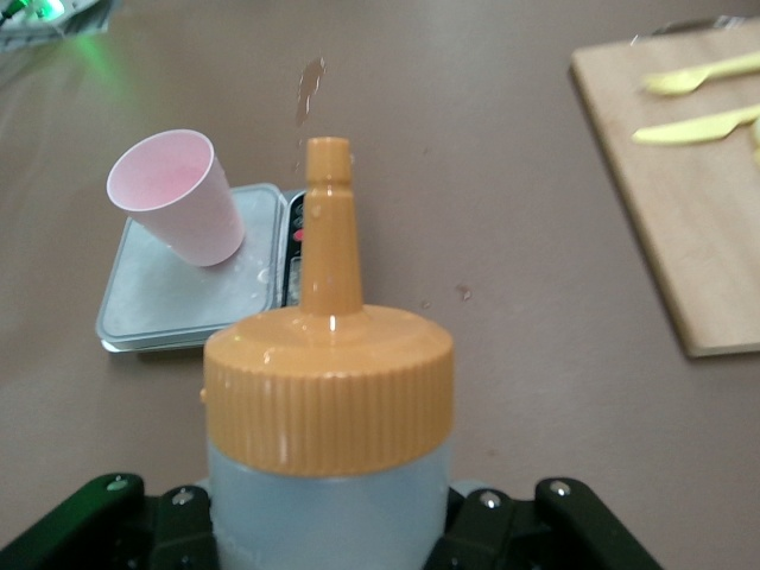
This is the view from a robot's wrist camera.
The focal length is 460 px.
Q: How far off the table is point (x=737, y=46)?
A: 2 cm
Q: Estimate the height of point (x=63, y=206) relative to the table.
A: 0 cm
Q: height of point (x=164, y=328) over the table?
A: 4 cm
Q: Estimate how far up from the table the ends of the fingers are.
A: 16 cm
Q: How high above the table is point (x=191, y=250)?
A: 7 cm
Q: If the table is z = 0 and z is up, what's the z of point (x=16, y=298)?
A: 0 cm
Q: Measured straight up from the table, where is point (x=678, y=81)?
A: 2 cm
